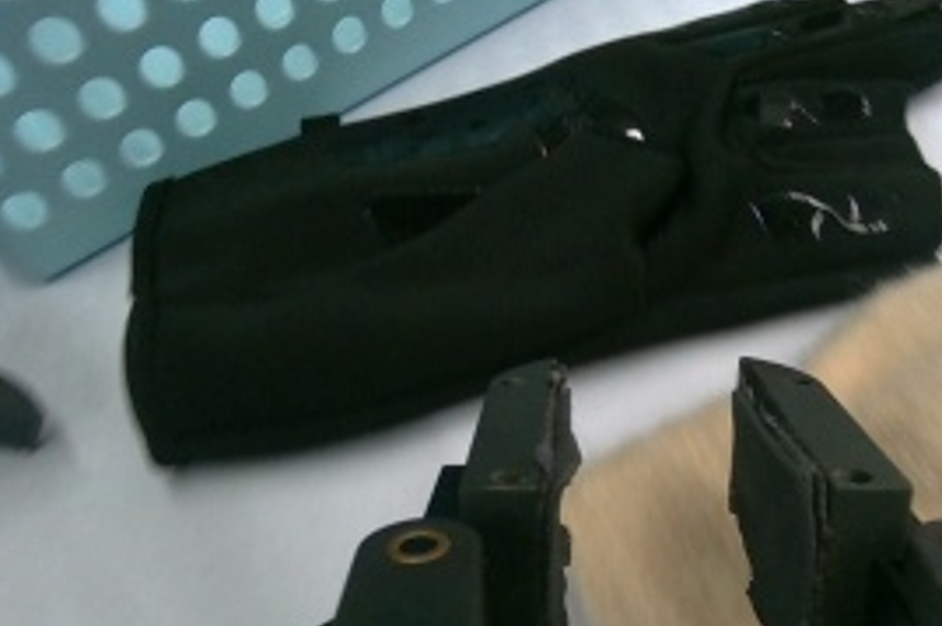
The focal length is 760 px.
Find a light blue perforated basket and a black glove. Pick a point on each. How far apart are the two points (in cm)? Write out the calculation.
Light blue perforated basket: pixel (57, 82), depth ≈ 16.5 cm
Black glove: pixel (681, 187), depth ≈ 17.1 cm
Difference in the image plane ≈ 13.9 cm
Depth difference = 17.1 - 16.5 = 0.6 cm
Total distance = √(difference in the image plane² + depth difference²) = √(13.9² + 0.6²) = 13.9 cm
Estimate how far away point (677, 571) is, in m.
0.107
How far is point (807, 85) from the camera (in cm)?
18.4
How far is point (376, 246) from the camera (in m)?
0.175
